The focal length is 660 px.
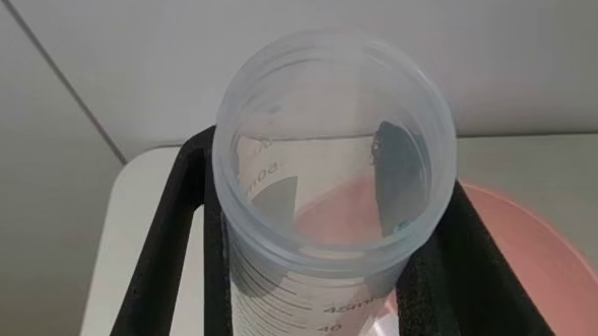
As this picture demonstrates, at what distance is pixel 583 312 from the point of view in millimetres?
252

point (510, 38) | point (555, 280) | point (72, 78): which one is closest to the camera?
point (555, 280)

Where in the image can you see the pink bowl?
(551, 318)

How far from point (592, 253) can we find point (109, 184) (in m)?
0.29

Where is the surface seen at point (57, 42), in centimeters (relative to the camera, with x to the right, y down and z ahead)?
(-11.5, -6.0, 30.3)

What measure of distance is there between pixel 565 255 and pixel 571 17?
0.326ft

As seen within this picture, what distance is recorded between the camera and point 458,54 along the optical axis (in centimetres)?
30.4

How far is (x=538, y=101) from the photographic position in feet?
1.10

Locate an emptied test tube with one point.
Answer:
(316, 237)

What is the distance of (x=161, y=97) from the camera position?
344 mm

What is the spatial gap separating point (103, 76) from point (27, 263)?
33.8cm

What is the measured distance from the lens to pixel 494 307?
8.8 centimetres

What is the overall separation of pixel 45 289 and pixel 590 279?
56.8cm

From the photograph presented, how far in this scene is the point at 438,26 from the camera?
0.29m

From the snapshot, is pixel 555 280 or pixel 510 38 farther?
pixel 510 38

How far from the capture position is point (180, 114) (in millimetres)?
359

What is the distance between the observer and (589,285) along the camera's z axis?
0.811ft

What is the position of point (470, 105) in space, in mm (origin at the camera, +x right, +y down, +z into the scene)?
(87, -32, 342)

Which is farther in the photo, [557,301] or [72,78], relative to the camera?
[72,78]
